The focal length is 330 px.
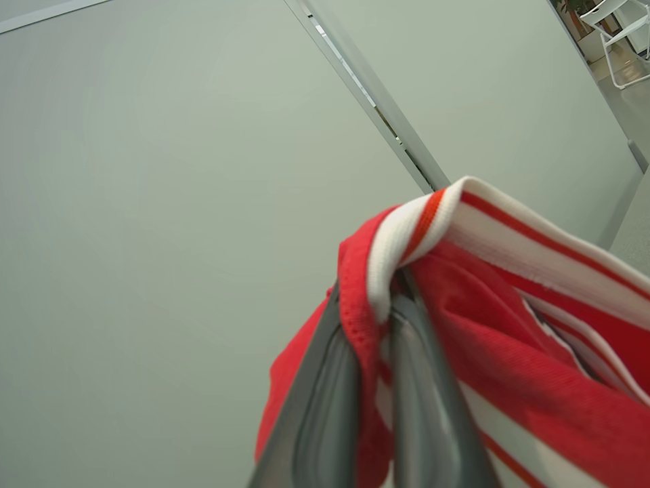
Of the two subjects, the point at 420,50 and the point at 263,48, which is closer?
the point at 263,48

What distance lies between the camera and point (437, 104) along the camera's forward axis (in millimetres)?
786

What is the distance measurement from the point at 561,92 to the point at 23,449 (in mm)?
1497

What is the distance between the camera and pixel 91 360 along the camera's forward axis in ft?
1.479

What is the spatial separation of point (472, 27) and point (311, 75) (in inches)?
23.24

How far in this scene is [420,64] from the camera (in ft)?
2.585

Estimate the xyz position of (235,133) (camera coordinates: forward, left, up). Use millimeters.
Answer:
(574, 150, 189)

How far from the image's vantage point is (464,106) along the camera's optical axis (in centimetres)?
81.4

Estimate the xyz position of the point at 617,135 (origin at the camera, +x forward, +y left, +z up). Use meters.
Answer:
(1.074, -1.094, 0.406)

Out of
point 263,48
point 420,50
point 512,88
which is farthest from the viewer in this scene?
point 512,88

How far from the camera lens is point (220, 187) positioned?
1.804ft

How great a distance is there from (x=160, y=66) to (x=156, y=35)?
0.058 meters

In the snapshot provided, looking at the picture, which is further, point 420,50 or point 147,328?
point 420,50

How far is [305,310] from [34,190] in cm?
40.9

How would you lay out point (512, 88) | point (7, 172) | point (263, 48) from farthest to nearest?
point (512, 88) → point (263, 48) → point (7, 172)

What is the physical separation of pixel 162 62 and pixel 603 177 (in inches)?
50.98

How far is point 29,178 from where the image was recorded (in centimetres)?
45.5

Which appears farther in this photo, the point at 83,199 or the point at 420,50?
the point at 420,50

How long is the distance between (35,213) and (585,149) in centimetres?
138.0

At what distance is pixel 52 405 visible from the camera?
429 millimetres

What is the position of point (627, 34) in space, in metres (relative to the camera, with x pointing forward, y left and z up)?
(2.445, -2.679, 1.863)

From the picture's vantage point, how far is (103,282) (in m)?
0.469

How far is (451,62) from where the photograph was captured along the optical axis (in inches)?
32.68
